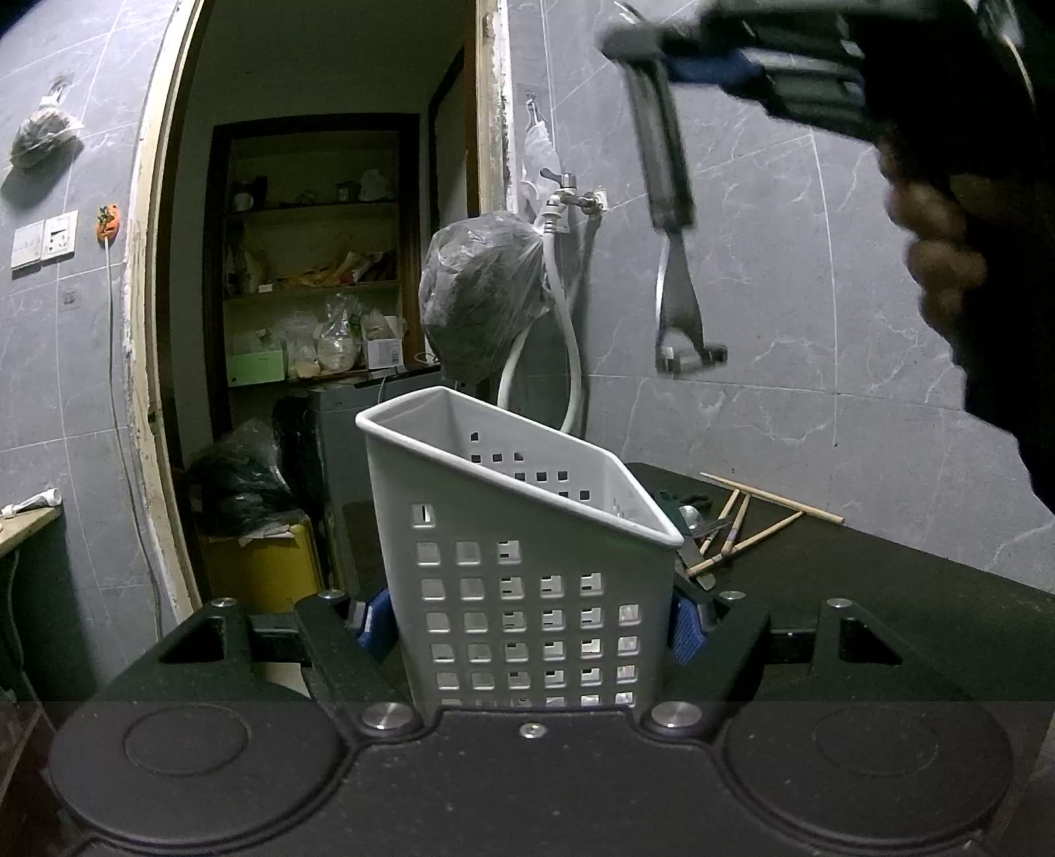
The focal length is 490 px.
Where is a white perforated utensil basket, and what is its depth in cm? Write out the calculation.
Position in the image: (520, 547)
Opposite edges: (382, 552), (677, 551)
Size in the image = √((677 - 382)² + (552 - 551)²) = 295 px
True size ≈ 7.0 cm
Depth = focal length · true size / size in the image = 490 · 7.0 / 295 = 11.6 cm
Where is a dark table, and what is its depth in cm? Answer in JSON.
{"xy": [889, 581], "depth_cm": 33.4}
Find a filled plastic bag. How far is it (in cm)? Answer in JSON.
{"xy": [481, 296], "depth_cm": 74.9}
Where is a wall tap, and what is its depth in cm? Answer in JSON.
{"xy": [566, 192], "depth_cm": 77.5}
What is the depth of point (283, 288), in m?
1.80
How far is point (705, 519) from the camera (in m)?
0.53
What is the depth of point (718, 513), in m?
0.54
